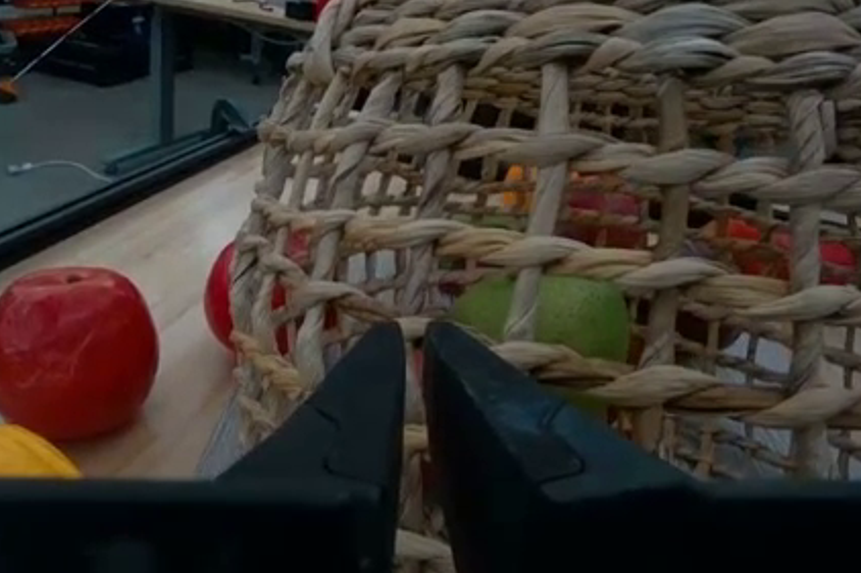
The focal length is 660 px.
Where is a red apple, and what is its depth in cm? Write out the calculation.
Position in the image: (68, 341)
Edges: (70, 268), (70, 439)
Span in pixels = 439 - 268 = 171 px
Physical span ≈ 7.8 cm
Distance = focal length × physical span / span in pixels = 660 × 7.8 / 171 = 30.1 cm
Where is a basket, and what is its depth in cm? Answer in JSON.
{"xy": [753, 90], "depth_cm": 13.0}
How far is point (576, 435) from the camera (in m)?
0.068
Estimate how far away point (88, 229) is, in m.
0.489
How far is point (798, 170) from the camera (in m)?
0.121
